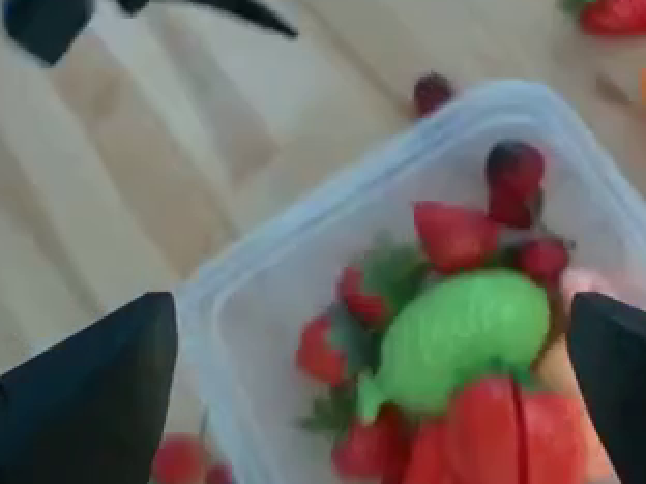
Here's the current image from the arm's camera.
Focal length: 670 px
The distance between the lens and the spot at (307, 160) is 32.9 centimeters.
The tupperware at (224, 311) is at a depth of 33.0 centimeters.
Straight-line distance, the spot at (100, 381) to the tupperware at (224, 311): 25.5 centimeters.
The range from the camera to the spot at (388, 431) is 26.6 centimeters.
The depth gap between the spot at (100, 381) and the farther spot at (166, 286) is 26.7 centimeters.
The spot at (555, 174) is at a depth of 29.0 centimeters.
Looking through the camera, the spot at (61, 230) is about 37.1 centimeters away.
